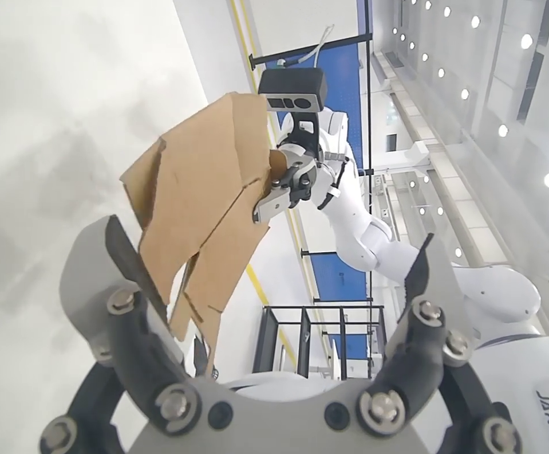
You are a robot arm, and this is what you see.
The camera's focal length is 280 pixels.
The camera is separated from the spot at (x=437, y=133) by 565.1 cm.
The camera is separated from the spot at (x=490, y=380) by 35.2 cm.
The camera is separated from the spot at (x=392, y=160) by 573.3 cm.
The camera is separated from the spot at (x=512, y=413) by 30.7 cm.
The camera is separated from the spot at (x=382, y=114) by 597.1 cm.
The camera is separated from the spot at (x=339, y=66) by 265.7 cm.
